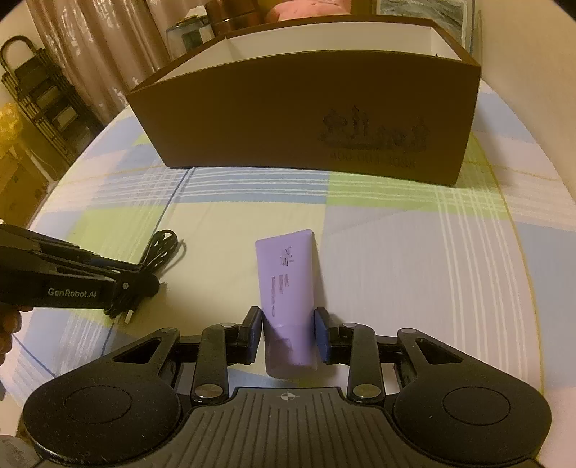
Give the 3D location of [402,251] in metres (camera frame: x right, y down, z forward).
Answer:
(0.086, 0.001, 0.189)

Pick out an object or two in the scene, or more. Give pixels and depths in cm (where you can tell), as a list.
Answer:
- black rack [39, 90]
- purple tube [288, 284]: 14.9 cm
- brown open-top box [306, 119]: 20.9 cm

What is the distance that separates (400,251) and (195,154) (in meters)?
0.24

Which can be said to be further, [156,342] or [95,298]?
[95,298]

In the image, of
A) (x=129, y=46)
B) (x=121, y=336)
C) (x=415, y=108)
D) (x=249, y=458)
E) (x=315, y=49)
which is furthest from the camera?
(x=129, y=46)

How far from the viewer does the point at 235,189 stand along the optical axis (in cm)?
26.5

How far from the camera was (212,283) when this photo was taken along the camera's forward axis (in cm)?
20.7

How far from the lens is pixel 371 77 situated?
157 mm

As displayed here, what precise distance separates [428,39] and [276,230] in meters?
0.36

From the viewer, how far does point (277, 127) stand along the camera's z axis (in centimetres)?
22.5

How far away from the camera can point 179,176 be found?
1.007ft

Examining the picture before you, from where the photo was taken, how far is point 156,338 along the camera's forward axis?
0.08m

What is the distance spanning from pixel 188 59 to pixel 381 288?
387 millimetres

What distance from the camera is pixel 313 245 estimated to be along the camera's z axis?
0.680 ft

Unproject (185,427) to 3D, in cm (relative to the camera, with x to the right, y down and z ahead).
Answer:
(-2.1, 3.7, 4.4)

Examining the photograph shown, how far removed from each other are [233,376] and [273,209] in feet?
0.47

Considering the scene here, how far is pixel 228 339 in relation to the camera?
0.317ft

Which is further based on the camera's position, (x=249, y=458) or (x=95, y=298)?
(x=95, y=298)
